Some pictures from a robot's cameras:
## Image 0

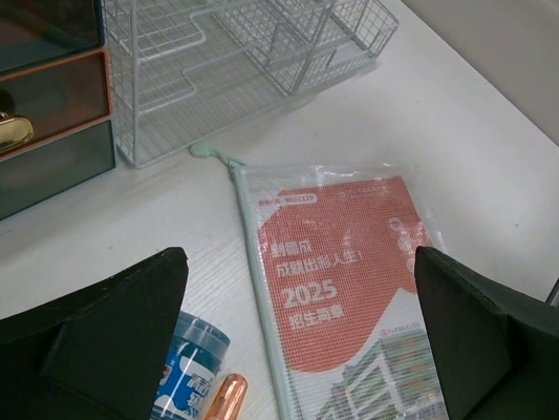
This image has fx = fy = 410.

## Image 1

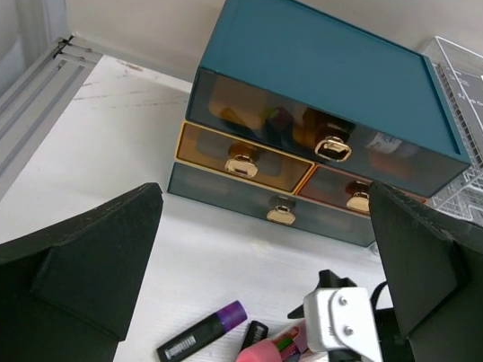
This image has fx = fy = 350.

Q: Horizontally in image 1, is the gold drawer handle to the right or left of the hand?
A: Right
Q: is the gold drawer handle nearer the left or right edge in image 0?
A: Left
